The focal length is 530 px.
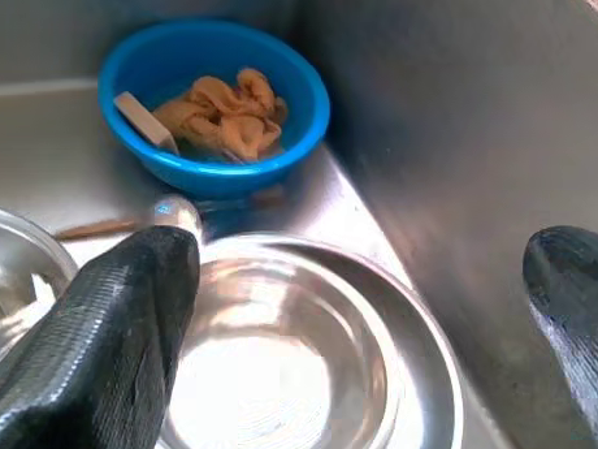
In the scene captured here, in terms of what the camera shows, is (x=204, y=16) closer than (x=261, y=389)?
No

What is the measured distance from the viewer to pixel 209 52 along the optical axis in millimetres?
417

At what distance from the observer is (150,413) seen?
0.078 meters

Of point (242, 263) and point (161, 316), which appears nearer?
point (161, 316)

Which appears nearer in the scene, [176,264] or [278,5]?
[176,264]

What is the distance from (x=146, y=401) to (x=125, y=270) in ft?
0.062

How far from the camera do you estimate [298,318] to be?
0.313 metres

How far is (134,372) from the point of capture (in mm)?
70

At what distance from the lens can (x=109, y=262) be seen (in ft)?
0.255

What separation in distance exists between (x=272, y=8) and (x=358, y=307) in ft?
0.884

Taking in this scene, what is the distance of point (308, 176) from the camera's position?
410mm

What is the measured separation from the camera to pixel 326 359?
30.9cm

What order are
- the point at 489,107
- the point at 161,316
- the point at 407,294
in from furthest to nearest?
the point at 407,294, the point at 489,107, the point at 161,316

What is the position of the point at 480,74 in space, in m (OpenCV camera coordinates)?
(0.097, -0.080, 0.269)

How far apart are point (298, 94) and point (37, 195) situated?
204mm

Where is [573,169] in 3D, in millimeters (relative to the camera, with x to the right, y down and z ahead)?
(128, -25, 232)

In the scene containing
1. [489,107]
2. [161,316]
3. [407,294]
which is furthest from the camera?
[407,294]

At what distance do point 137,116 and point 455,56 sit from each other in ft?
0.678

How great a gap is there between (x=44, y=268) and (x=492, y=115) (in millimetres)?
265

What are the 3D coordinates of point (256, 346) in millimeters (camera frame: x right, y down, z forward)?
(-25, 72, 310)

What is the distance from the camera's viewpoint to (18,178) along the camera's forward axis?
36.7cm

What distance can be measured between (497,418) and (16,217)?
312mm

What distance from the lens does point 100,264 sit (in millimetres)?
77
